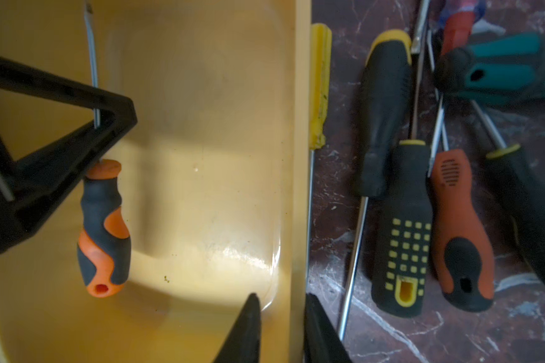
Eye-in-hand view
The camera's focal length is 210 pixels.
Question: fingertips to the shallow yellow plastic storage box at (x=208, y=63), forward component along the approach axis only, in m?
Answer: about 0.102 metres

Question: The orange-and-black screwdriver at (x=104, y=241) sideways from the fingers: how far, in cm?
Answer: left: 10.2 centimetres

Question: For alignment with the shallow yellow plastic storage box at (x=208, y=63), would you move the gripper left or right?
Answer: left

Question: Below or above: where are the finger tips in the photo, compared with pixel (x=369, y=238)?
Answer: below

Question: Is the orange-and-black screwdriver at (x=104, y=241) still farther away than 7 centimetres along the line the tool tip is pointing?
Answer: no

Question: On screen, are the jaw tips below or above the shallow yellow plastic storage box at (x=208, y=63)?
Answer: below

